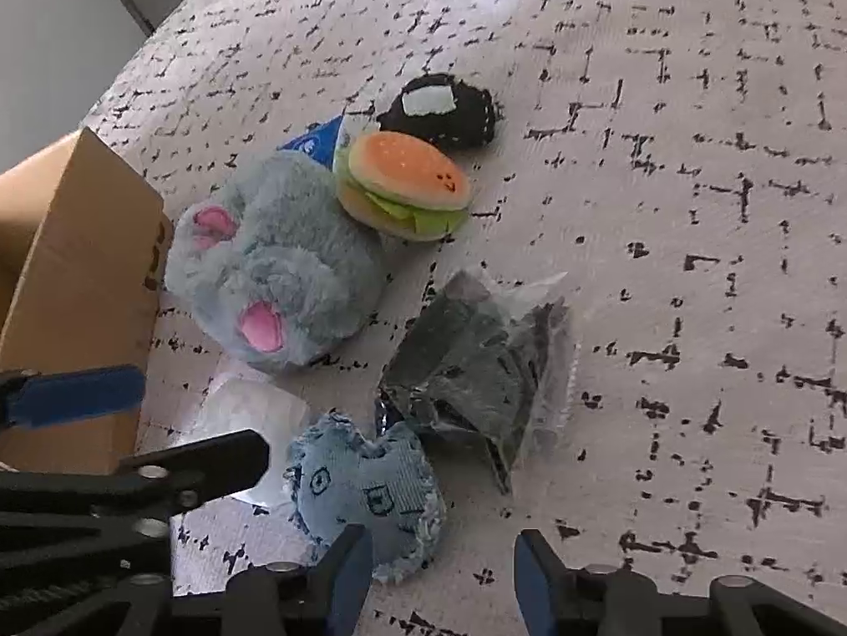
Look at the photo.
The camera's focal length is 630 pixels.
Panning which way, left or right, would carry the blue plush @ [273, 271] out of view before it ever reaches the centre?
right
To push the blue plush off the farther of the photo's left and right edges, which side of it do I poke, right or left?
left
